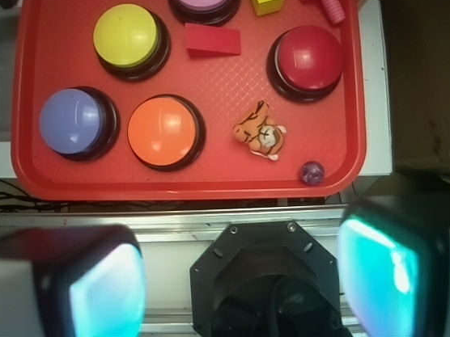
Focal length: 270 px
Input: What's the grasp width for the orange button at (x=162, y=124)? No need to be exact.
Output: Approx. 73 mm.
